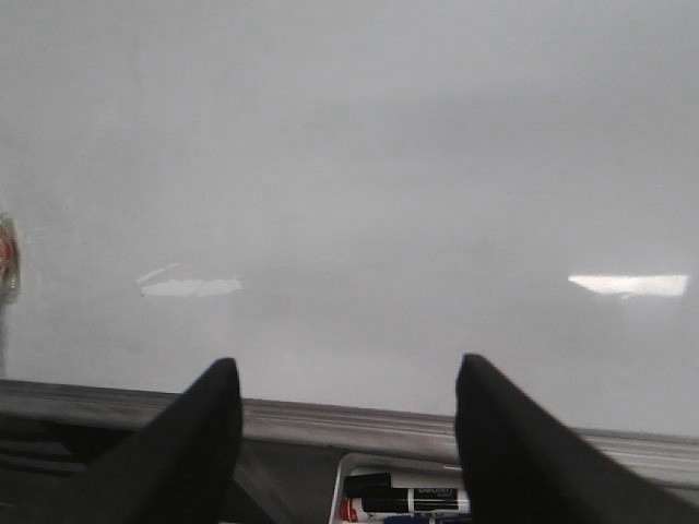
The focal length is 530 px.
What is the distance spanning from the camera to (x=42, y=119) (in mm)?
294

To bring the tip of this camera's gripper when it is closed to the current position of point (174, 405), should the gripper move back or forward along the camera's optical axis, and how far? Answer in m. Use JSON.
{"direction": "back", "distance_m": 0.026}

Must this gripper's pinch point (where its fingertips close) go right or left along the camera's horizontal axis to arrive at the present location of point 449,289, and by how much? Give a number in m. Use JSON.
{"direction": "right", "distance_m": 0.041}

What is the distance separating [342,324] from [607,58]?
0.155 meters

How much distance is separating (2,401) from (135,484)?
0.306 metres

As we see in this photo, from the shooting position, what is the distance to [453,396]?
0.237m

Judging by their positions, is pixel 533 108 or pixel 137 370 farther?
pixel 137 370

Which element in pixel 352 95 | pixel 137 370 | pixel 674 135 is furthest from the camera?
pixel 137 370

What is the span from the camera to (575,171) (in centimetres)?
21.3

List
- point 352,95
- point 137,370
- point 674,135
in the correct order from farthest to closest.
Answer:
1. point 137,370
2. point 352,95
3. point 674,135

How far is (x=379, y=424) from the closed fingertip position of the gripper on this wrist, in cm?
13.8

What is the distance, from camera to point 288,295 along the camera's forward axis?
0.846ft

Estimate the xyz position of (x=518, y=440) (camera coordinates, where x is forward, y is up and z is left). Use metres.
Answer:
(0.080, -0.028, -0.024)

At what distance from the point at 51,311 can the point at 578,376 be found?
0.275 meters

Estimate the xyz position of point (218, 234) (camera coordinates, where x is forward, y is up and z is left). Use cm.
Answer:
(26.7, 0.8, 6.7)

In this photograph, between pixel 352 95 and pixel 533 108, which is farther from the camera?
pixel 352 95

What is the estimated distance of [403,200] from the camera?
0.776 ft

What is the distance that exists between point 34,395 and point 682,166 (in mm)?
342

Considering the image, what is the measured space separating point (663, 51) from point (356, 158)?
0.409 feet

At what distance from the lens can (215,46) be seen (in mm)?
257

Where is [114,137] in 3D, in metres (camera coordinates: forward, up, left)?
(0.281, 0.059, 0.125)

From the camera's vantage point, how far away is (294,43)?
244 millimetres

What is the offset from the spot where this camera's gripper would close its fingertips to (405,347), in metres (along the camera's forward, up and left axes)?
(0.124, -0.012, -0.023)

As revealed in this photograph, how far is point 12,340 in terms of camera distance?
31.4cm

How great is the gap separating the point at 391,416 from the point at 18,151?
25.0 cm

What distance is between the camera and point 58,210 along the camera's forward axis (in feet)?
0.973

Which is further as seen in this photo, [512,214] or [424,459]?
[424,459]
